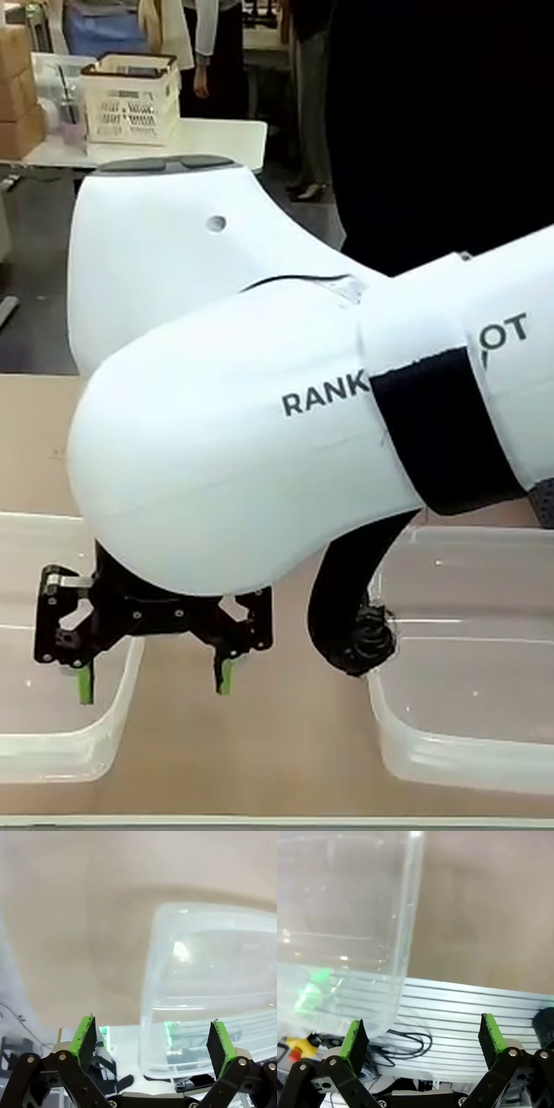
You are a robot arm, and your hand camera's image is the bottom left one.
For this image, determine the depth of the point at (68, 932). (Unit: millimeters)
About 229 mm.
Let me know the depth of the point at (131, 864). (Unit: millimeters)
The depth is 194 mm.
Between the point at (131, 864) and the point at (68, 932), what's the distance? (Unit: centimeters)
About 10.4 cm apart.
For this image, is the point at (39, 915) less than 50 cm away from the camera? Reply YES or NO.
YES
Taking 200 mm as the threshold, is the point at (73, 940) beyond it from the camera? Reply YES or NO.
YES
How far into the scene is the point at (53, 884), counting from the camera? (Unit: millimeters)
The depth is 195 mm.
